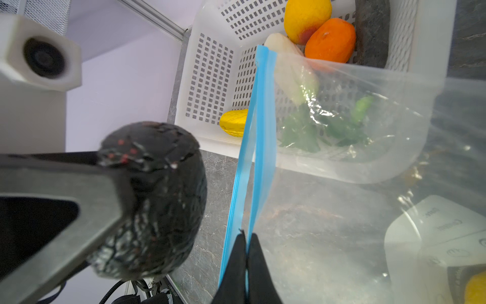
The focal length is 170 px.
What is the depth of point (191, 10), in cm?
55.5
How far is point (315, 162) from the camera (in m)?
0.150
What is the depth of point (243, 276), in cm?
6.5
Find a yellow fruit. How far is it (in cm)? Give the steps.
Location: (231, 121)
Opposite edges: (230, 134), (235, 110)
Size in pixels = √((235 - 230)² + (134 - 110)²) = 25 px
Physical size ≈ 4.2 cm
Depth = focal length · physical size / size in pixels = 170 · 4.2 / 25 = 28.6 cm
